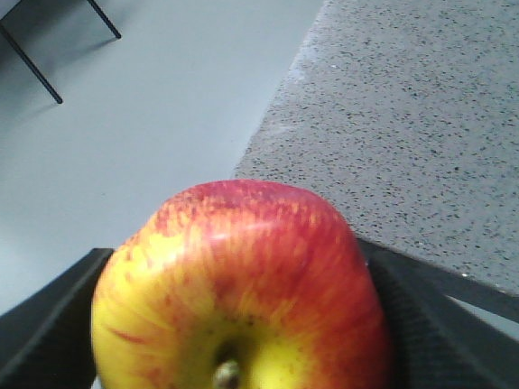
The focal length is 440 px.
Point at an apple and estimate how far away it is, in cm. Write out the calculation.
Pixel: (240, 298)
Edge pixels: (95, 291), (375, 291)
Span in pixels = 375 - 95 = 280 px
Physical span: about 6.0 cm
Depth = focal length * physical span / span in pixels = 440 * 6.0 / 280 = 9.4 cm
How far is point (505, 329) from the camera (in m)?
0.261
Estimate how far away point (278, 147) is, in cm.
33.6
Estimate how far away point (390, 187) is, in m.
0.311
